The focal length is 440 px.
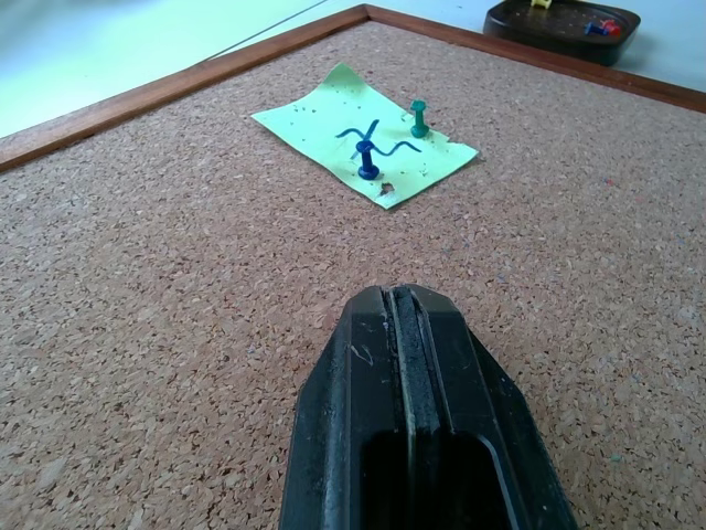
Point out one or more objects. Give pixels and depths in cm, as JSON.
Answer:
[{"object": "green note", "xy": [331, 124], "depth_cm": 17.9}]

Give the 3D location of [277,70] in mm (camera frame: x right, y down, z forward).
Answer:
(-38, -101, 216)

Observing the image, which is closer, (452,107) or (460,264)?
(460,264)

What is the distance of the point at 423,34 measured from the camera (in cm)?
25.5

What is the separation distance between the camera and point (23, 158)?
0.509 ft

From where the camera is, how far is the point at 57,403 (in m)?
0.094

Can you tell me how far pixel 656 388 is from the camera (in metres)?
0.102

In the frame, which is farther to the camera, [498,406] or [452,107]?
[452,107]

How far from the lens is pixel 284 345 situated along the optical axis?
0.106 meters

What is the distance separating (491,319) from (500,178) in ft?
0.216

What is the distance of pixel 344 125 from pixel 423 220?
0.064 m

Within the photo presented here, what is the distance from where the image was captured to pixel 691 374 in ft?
0.342

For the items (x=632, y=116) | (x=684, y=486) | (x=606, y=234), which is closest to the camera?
(x=684, y=486)

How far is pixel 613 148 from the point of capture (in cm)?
17.2

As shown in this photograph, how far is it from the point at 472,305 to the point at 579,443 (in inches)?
1.59

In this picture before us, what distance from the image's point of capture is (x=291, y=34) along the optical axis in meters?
0.244

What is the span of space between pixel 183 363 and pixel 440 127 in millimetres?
137

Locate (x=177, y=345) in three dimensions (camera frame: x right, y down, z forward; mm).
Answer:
(-43, 18, 105)
